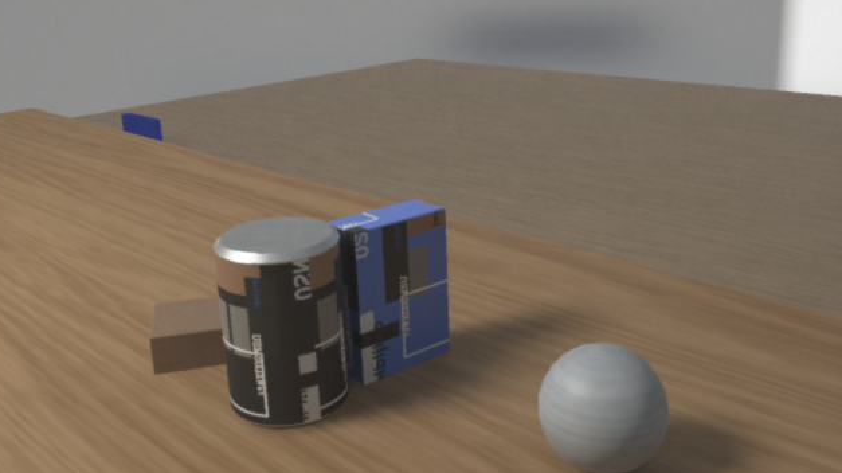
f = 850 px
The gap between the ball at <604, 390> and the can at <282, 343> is 123 mm.
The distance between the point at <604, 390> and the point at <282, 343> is 180 mm.
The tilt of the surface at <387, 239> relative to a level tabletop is 90°.
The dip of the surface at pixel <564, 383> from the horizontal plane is 49°.
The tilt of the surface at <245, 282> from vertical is 0°.
